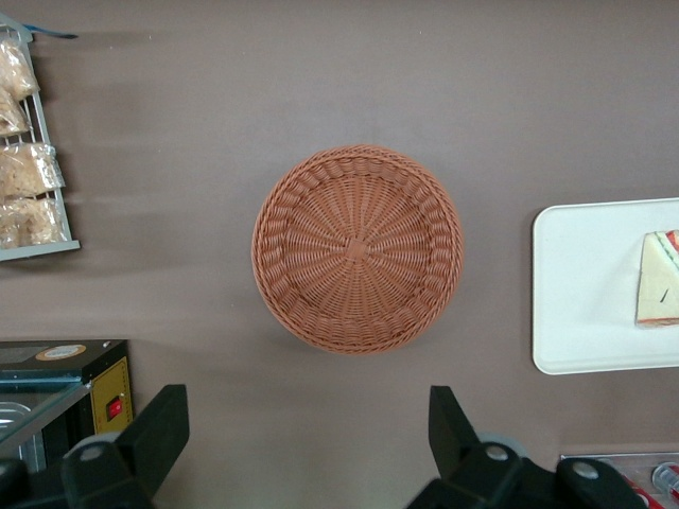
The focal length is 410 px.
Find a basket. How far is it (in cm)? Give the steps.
Location: (357, 239)
Edges: (283, 324), (432, 175)
Span in the image = √((432 − 283)² + (324 − 175)²) = 211 px
Actual span ≈ 29.4 cm
Depth = focal length × actual span ÷ span in the image = 410 × 29.4 ÷ 211 = 57.1 cm
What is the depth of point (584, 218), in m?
0.618
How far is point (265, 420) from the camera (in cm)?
66.8
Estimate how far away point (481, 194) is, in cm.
61.6
